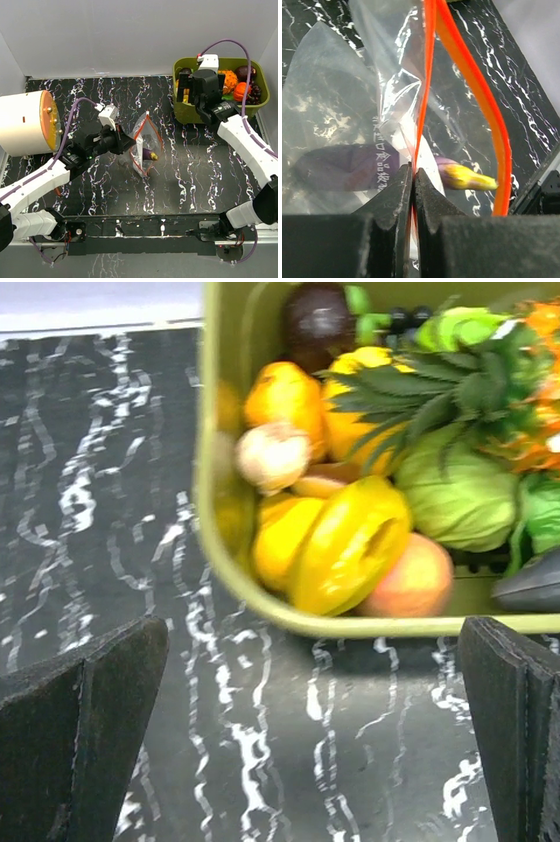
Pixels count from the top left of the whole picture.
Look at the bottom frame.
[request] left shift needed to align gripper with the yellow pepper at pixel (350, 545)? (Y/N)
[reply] N
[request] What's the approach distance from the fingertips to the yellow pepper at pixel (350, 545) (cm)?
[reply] 11.3 centimeters
